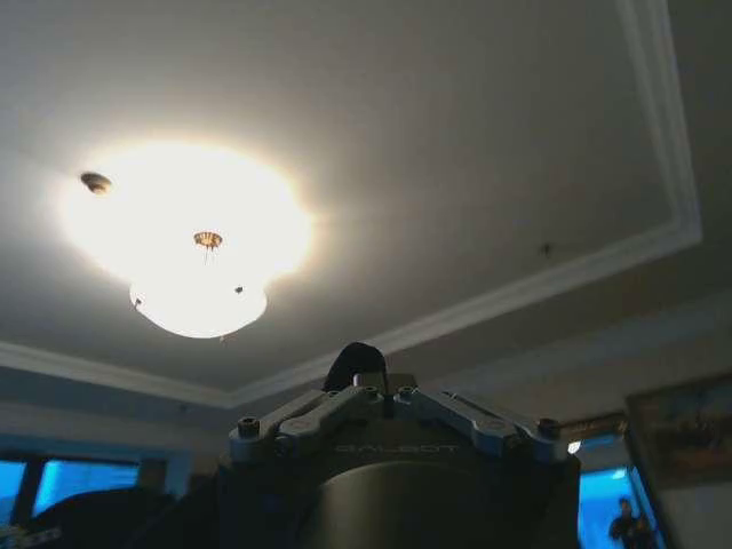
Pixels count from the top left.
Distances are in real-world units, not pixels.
the spot at (x=649, y=342) / the spot at (x=635, y=360) distance: 0.14 m
the spot at (x=651, y=358) range from camera: 2.77 m
distance camera to the spot at (x=635, y=360): 2.80 m
d(the spot at (x=582, y=370), the spot at (x=651, y=358)): 0.40 m
the spot at (x=582, y=370) depth estimate: 2.94 m
camera range to the spot at (x=651, y=356): 2.76 m
